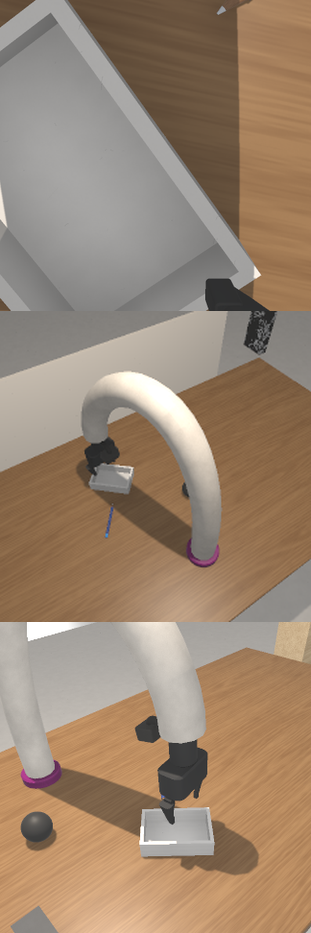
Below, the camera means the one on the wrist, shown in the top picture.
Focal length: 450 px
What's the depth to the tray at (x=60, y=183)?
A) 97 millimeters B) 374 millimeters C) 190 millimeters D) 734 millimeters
C
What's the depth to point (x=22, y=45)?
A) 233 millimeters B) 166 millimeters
B
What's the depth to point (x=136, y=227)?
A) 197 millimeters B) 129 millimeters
A
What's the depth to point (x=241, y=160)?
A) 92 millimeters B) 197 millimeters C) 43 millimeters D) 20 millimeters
B
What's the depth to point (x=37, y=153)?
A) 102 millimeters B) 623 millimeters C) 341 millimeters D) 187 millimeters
D
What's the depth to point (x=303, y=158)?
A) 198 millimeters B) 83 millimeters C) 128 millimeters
A
